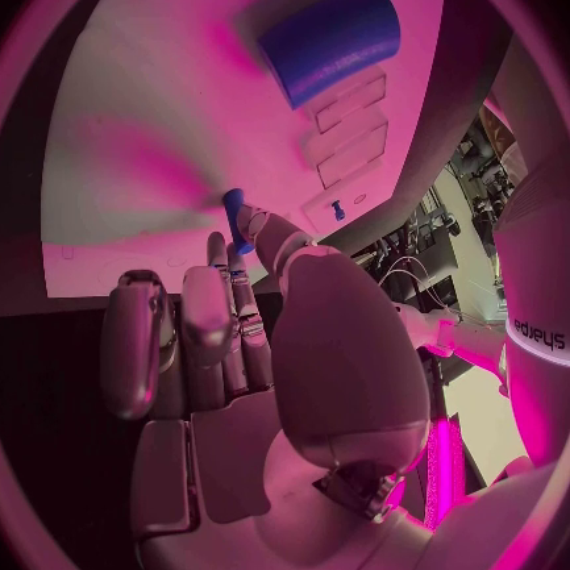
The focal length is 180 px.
the spot at [154, 211] ↔ the board located at [153, 117] distance: 65 mm
distance from camera to the spot at [154, 211]: 109 mm
3D distance between the spot at [379, 149] and the spot at [211, 96]: 138 mm
the board located at [153, 117] camera depth: 59 mm
distance from the spot at [381, 199] to the spot at [190, 159]: 317 mm
estimated depth of the spot at [381, 199]: 290 mm
